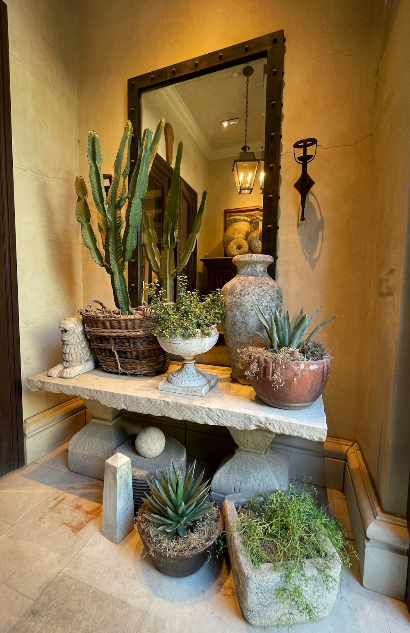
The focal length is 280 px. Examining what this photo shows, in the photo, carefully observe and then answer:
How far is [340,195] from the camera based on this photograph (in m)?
1.26

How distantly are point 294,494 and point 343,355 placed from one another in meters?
0.63

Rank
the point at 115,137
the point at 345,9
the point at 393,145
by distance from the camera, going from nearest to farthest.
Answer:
the point at 393,145 → the point at 345,9 → the point at 115,137

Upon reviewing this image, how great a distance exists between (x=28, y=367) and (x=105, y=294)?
23.0 inches

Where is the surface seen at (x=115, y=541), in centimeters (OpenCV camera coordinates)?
(-33, 83, 105)

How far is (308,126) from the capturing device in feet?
4.23

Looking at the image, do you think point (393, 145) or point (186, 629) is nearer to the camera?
point (186, 629)

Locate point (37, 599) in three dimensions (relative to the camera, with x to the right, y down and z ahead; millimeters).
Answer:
(-507, 855, 856)

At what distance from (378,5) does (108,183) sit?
150cm

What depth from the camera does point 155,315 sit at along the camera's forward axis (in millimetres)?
1190

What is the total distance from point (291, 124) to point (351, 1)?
19.9 inches

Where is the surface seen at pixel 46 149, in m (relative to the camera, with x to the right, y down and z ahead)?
(-0.90, -0.95, 1.60)

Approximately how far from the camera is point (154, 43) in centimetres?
157

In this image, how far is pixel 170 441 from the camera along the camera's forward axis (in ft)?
4.55

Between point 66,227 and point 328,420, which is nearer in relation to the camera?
point 328,420

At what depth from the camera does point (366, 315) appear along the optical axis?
1.25 metres

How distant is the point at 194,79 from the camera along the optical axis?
58.2 inches

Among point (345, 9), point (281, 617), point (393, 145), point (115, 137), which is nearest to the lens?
point (281, 617)

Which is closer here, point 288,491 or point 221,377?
point 288,491

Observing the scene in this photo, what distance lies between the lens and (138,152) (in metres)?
1.62

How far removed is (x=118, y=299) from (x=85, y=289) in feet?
1.92

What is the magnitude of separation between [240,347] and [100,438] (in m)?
0.85

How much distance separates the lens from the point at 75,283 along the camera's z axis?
184 centimetres
